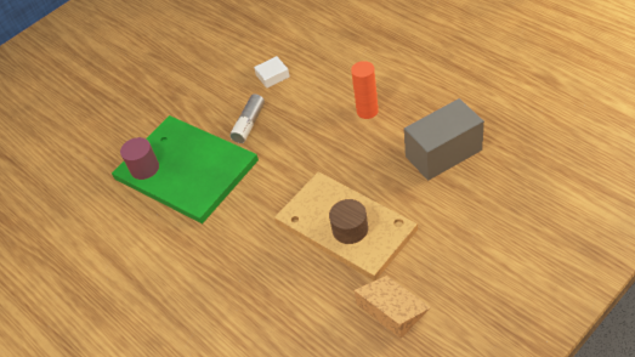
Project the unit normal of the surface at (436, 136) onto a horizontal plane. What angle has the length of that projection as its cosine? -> 90 deg
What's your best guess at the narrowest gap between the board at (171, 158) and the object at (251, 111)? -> 9 mm
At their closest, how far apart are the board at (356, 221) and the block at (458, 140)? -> 66 mm
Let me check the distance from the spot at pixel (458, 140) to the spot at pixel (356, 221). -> 161 mm
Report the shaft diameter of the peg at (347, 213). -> 42 mm
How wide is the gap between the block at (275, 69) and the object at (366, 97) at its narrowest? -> 116 mm
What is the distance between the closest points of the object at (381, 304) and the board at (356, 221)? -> 5 mm
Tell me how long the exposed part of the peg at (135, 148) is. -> 37 mm
